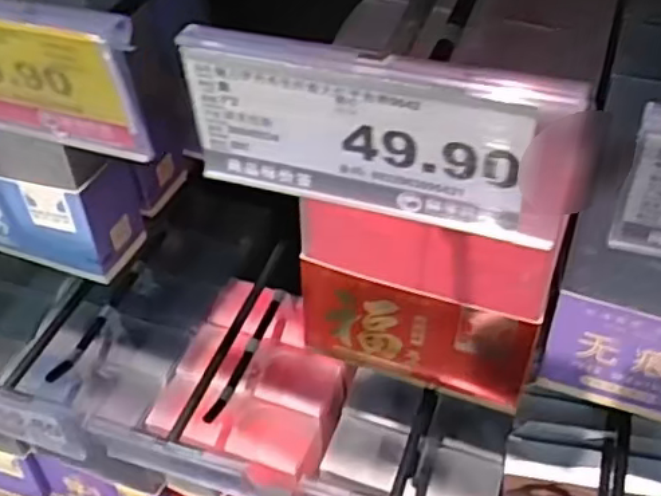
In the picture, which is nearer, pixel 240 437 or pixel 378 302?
pixel 378 302

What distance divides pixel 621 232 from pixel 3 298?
0.516m

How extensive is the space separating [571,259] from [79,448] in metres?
0.320

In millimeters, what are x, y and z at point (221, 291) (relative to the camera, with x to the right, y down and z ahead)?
(-84, 34, 595)

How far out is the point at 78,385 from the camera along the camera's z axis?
533mm

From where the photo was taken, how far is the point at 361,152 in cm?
20.1

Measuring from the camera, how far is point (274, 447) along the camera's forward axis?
0.504m

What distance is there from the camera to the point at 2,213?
429 millimetres

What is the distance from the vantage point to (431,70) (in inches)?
7.13

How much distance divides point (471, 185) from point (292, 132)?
0.050 metres

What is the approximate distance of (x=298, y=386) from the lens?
53.5 centimetres

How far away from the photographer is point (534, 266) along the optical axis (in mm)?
303

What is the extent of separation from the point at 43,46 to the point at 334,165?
87 mm

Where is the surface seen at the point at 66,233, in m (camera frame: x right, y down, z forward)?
(-0.143, -0.008, 0.421)

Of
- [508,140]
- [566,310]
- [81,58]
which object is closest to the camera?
[508,140]

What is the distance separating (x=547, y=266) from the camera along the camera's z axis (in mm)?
302

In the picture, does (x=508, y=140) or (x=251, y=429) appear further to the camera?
(x=251, y=429)

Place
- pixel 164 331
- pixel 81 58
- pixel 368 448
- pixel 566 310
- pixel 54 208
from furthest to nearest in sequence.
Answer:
pixel 164 331
pixel 368 448
pixel 54 208
pixel 566 310
pixel 81 58

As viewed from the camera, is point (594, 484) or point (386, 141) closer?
point (386, 141)

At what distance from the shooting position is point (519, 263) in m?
0.305

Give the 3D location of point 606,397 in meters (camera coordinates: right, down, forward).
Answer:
(0.133, 0.072, 0.364)

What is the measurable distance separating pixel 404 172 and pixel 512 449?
332 mm

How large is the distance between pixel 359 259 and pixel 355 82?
0.528 ft
